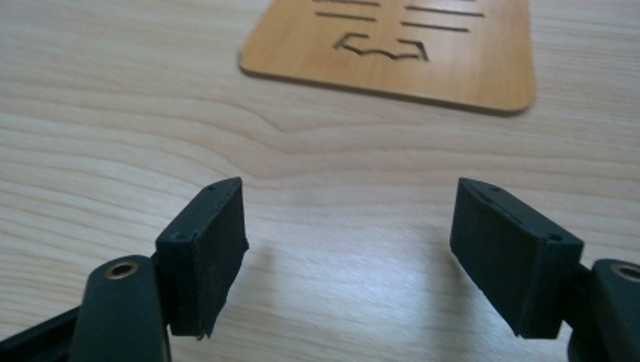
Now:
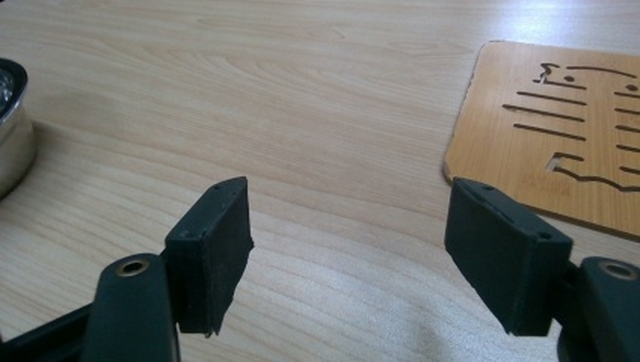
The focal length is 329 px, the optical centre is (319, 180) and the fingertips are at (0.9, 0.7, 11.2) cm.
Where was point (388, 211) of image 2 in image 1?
[178, 103]
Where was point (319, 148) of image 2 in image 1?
[122, 55]
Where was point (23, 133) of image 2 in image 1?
out of view
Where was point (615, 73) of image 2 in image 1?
out of view
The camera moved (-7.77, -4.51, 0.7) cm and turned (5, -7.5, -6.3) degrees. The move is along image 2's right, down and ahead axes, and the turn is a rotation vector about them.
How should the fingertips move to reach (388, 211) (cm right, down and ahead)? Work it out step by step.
Match in image 1: (178, 103)
Lens distortion: small
With the camera's turn undone = (178, 103) rotated by (-5, 7.5, 6.3) degrees = (235, 124)
Disparity in x = 235 - 388 = -153 px
Pixels from centre = 235 - 319 = -84 px
Depth = (focal length · move right - pixels from centre · move ahead) / disparity = (329 · (-7.77) - (-84) · 0.7) / (-153) = (-2556.33 - (-58.8)) / (-153) = -2497.53 / (-153) = 16.3 cm
Right of the camera = (x - centre x) · depth / focal length = (388 - 319) · 16.3 / 329 = 3.4 cm
Down from the camera = (y - centre y) · depth / focal length = (211 - 180) · 16.3 / 329 = 1.5 cm
From the fingertips = (right, down, depth) - fingertips = (3.4, 1.5, 16.3) - (0.9, 0.7, 11.2) = (2.5, 0.8, 5.1) cm
Between the fingers? no
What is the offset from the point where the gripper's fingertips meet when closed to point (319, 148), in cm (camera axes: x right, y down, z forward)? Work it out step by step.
Match in image 1: (122, 55)
Lens distortion: small
With the camera's turn undone = (122, 55) rotated by (-5, 7.5, 6.3) degrees = (193, 77)
Disparity in x = 193 - 319 = -126 px
Pixels from centre = 193 - 319 = -126 px
Depth = (focal length · move right - pixels from centre · move ahead) / disparity = (329 · (-7.77) - (-126) · 0.7) / (-126) = (-2556.33 - (-88.2)) / (-126) = -2468.13 / (-126) = 19.6 cm
Right of the camera = (x - centre x) · depth / focal length = (319 - 319) · 19.6 / 329 = 0.0 cm
Down from the camera = (y - centre y) · depth / focal length = (148 - 180) · 19.6 / 329 = -1.9 cm
From the fingertips = (right, down, depth) - fingertips = (0.0, -1.9, 19.6) - (0.9, 0.7, 11.2) = (-0.9, -2.6, 8.4) cm
Between the fingers? no
